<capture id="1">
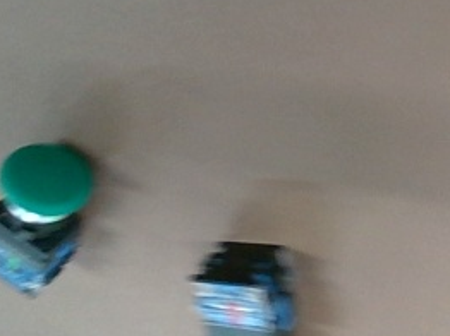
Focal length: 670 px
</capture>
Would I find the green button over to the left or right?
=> left
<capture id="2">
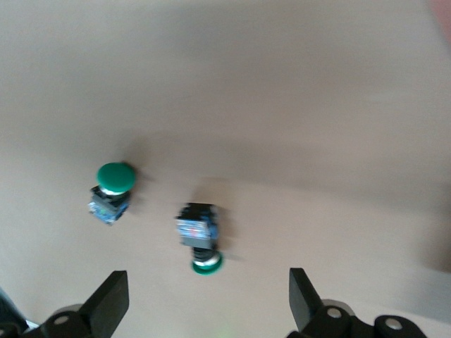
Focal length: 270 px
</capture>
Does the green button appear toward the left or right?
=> left
